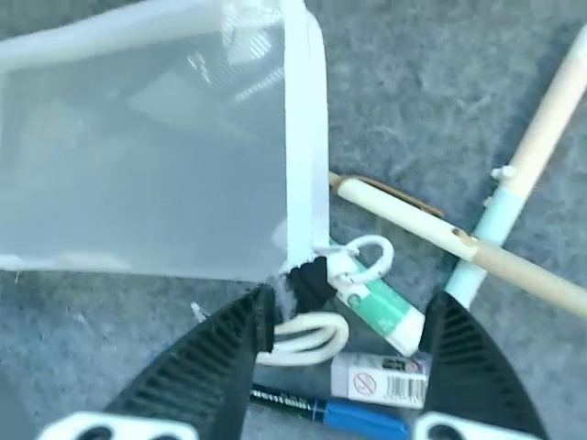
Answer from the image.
Looking through the camera, point (x=354, y=15) is about 8 in away.
Looking through the camera, point (x=340, y=339) is about 7 in away.
Looking through the camera, point (x=408, y=409) is about 8 in away.
Looking through the camera, point (x=210, y=324) is about 4 in away.
Looking through the camera, point (x=227, y=61) is about 8 in away.
